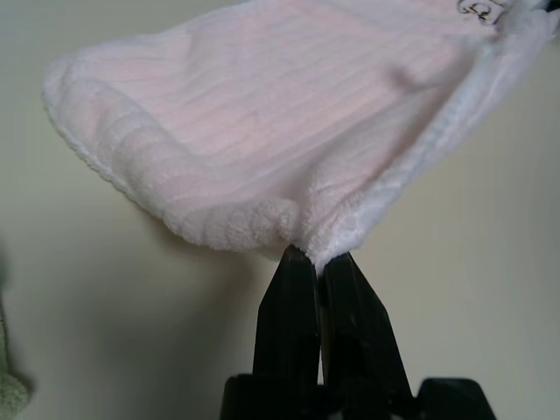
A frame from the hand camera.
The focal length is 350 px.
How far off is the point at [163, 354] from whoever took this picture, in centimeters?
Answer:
I'd say 16.3 centimetres.
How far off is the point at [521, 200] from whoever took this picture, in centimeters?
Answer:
I'd say 26.5 centimetres.
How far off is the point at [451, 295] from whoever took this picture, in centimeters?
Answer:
I'd say 21.5 centimetres.
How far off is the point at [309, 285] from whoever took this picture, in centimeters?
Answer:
I'd say 8.6 centimetres.
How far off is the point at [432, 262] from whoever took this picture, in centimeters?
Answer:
I'd say 22.2 centimetres.
